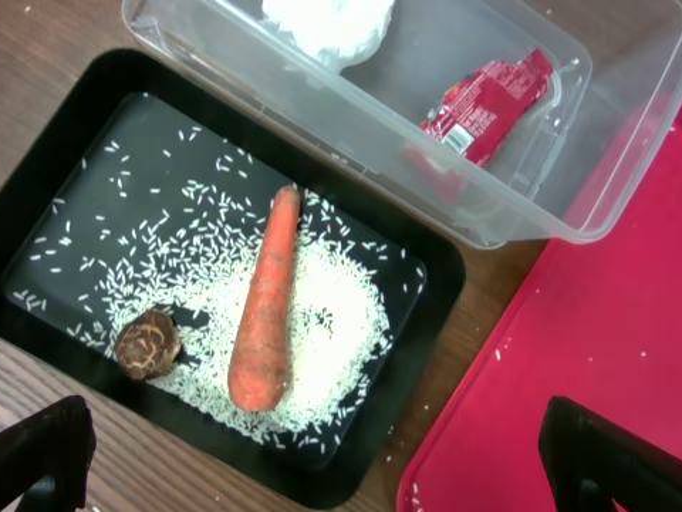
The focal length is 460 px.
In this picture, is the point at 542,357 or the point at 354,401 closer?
the point at 354,401

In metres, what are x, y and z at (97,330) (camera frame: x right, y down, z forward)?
(-0.158, 0.048, 0.290)

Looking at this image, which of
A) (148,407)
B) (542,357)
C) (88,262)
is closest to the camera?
(148,407)

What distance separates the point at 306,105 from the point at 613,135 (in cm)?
23.6

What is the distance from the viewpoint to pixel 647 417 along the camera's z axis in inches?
14.28

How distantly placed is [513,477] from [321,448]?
143 mm

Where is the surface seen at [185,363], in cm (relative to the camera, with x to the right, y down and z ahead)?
(-10.3, 7.1, 29.9)

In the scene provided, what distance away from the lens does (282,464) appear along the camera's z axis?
0.991 feet

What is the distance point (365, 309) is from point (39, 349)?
20.5cm

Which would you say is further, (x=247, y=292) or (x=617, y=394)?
(x=617, y=394)

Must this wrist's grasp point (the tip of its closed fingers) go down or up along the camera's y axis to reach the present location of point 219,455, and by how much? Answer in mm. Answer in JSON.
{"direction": "down", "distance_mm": 83}

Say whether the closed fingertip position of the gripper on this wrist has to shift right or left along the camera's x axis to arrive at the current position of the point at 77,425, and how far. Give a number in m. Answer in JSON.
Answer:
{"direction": "left", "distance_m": 0.046}

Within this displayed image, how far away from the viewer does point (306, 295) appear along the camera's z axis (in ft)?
1.043

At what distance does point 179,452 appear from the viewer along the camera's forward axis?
0.297m

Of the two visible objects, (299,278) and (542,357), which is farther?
(542,357)

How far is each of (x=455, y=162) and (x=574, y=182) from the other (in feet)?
0.572

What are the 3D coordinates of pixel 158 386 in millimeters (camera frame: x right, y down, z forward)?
(-119, 85, 295)

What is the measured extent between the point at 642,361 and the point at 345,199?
10.48 inches

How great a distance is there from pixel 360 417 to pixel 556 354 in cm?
15.8

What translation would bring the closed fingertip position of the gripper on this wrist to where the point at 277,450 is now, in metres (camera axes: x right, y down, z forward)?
(-0.037, 0.096, 0.212)

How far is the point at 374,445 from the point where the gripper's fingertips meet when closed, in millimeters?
209

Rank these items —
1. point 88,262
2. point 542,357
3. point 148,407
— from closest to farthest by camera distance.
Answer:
1. point 148,407
2. point 88,262
3. point 542,357

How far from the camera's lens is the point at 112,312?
11.55 inches

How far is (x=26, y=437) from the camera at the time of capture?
0.237ft

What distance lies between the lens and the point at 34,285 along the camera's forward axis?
0.285m

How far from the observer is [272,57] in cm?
25.0

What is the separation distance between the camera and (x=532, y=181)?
0.358 m
